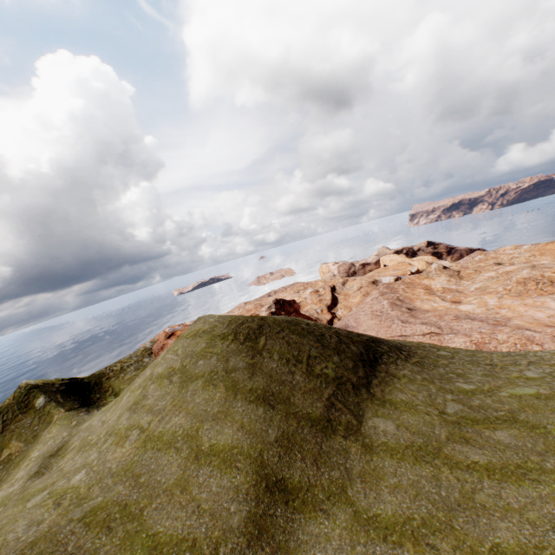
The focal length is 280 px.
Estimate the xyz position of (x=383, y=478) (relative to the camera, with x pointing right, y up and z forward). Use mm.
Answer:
(3774, -7133, 9859)

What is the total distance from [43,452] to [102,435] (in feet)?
32.3

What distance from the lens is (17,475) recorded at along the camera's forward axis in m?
17.5

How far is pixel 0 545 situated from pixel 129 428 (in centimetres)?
509

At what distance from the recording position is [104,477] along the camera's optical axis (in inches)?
437

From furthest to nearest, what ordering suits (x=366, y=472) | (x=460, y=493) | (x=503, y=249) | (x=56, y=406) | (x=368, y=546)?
(x=503, y=249)
(x=56, y=406)
(x=366, y=472)
(x=460, y=493)
(x=368, y=546)

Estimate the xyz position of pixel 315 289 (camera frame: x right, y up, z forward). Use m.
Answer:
(8.87, -2.75, 65.25)

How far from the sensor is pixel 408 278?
53500mm

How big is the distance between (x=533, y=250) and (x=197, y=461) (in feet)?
197

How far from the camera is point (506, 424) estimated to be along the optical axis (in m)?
11.8

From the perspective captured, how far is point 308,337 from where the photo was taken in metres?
18.0

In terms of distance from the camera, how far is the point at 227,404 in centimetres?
1281

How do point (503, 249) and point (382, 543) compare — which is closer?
point (382, 543)

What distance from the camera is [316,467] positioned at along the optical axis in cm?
1023

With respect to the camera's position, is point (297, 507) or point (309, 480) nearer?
point (297, 507)

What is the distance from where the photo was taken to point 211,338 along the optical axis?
17109 mm

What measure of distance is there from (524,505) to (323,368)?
8.79 m

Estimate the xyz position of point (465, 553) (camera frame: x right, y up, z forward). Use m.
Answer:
(4.94, -7.26, 7.30)

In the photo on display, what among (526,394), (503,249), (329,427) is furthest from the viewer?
(503,249)

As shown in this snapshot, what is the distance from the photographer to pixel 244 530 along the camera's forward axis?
845 cm

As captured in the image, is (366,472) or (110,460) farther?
(110,460)

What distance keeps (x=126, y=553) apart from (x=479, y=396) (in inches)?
640

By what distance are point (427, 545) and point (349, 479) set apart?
8.74 feet
